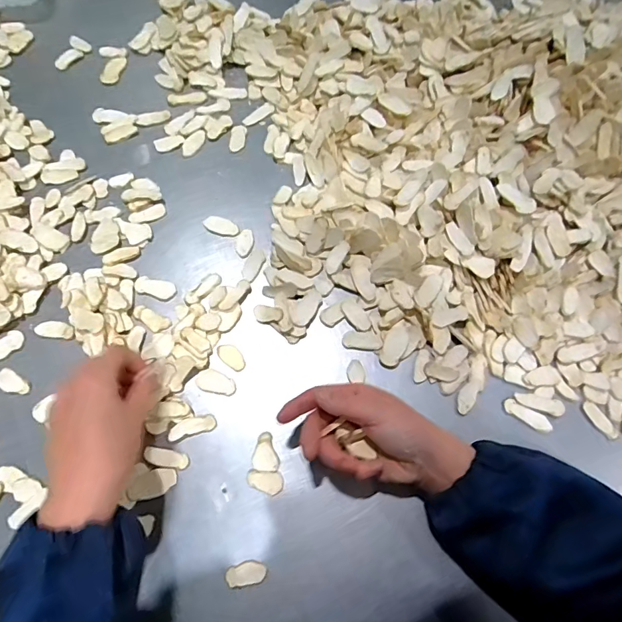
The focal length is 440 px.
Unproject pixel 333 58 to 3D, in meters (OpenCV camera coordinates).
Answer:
(0.028, -0.319, 0.557)

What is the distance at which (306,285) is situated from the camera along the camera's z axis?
47.0 cm

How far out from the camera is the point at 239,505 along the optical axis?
40.1 cm

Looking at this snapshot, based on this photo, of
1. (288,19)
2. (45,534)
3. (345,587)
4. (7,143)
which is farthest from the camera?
(288,19)

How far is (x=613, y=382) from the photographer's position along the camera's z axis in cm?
43.8

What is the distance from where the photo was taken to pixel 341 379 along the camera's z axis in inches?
17.44

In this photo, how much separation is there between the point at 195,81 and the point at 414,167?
12.09 inches

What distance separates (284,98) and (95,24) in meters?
0.29

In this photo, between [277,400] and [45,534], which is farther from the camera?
[277,400]

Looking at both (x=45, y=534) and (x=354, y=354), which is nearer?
(x=45, y=534)

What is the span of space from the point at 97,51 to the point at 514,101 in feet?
1.74

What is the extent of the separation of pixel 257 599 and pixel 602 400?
0.37m

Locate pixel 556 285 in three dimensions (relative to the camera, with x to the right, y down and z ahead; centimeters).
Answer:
(25.1, -2.6, 45.2)

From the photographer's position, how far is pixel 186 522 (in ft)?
1.30

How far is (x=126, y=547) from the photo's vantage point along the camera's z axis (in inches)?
12.22

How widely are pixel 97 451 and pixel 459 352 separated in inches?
13.18

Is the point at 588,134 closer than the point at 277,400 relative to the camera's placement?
No

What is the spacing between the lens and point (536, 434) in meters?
0.42

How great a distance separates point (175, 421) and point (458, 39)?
1.760 feet

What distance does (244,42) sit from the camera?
57.8 centimetres

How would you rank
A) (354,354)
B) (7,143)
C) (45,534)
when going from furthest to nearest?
(7,143) > (354,354) > (45,534)

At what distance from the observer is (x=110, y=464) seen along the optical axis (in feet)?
1.03

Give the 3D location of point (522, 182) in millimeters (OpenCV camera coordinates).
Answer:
(220, -133, 460)
